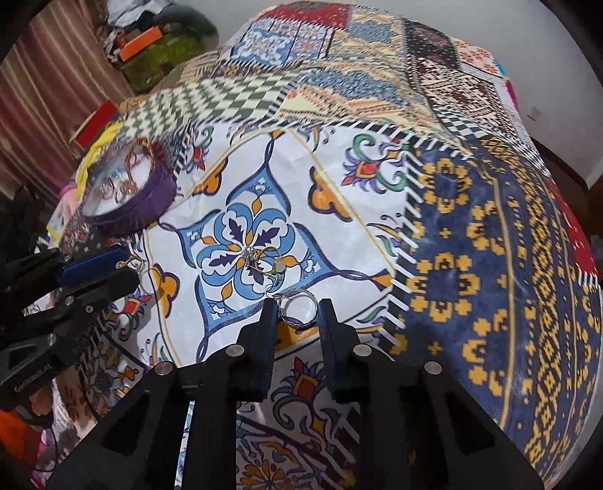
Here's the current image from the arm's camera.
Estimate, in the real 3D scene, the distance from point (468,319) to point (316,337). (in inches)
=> 3.2 in
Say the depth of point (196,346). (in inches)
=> 4.9 in
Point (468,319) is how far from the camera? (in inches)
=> 3.4 in
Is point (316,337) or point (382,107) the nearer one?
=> point (316,337)
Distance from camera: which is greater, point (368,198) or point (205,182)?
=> point (205,182)
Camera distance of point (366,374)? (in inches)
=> 2.7 in
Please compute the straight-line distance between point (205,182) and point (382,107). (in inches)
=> 6.7 in
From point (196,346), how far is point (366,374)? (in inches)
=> 4.1 in
